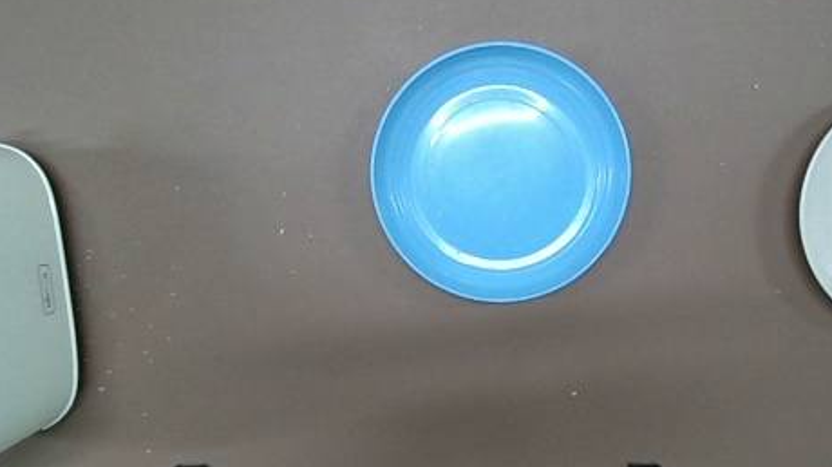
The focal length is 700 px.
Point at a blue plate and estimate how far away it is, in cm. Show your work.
Position in the image: (501, 165)
Edges: (371, 171), (630, 171)
Size in the image = 630 - 371 = 259 px
Real size ≈ 19.8 cm
Depth = focal length · real size / size in the image = 700 · 19.8 / 259 = 53.5 cm
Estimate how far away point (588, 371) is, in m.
0.568
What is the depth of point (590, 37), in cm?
55.2
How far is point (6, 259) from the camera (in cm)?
48.0
